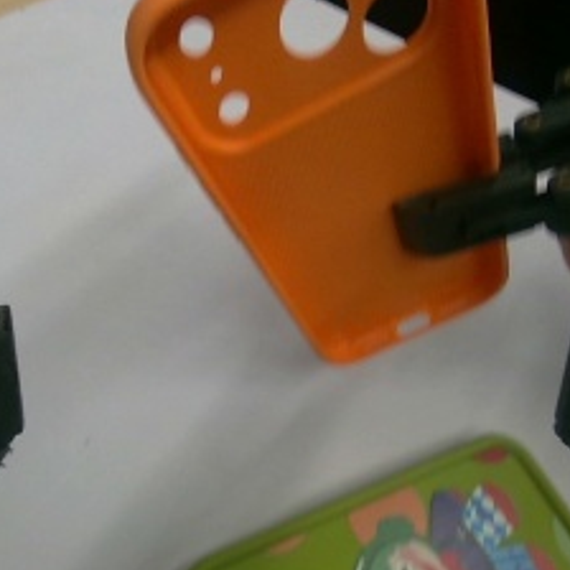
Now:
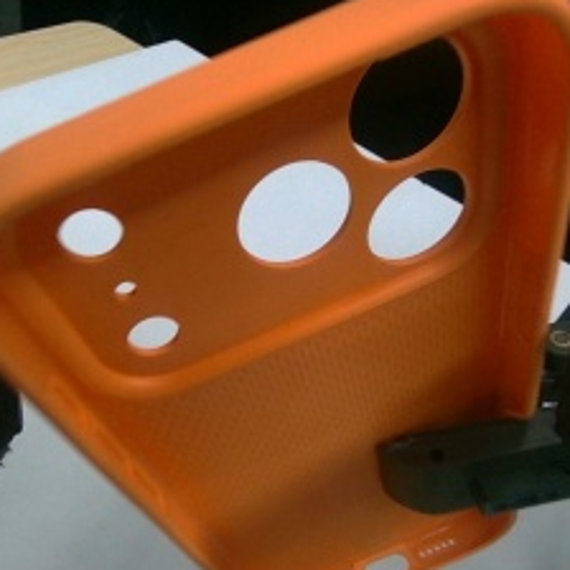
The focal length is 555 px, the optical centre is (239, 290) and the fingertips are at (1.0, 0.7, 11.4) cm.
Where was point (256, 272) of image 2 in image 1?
[293, 63]
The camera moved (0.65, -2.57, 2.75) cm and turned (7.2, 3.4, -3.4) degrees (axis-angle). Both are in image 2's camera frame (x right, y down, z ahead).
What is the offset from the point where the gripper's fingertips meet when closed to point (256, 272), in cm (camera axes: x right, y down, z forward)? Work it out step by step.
Match in image 1: (293, 63)
Lens distortion: small
With the camera's turn undone = (293, 63) rotated by (-7.2, -3.4, 3.4) degrees = (269, 144)
Shift in y = 144 - 272 = -128 px
Pixels from centre = 144 - 290 = -146 px
Depth = (focal length * move down - pixels from centre * move ahead) / shift = (555 * (-2.57) - (-146) * 2.75) / (-128) = (-1426.35 - (-401.5)) / (-128) = -1024.85 / (-128) = 8.0 cm
Right of the camera = (x - centre x) * depth / focal length = (256 - 239) * 8.0 / 555 = 0.2 cm
Down from the camera = (y - centre y) * depth / focal length = (272 - 290) * 8.0 / 555 = -0.3 cm
From the fingertips = (right, down, depth) - fingertips = (0.2, -0.3, 8.0) - (1.0, 0.7, 11.4) = (-0.8, -1.0, -3.4) cm
Between the fingers? no
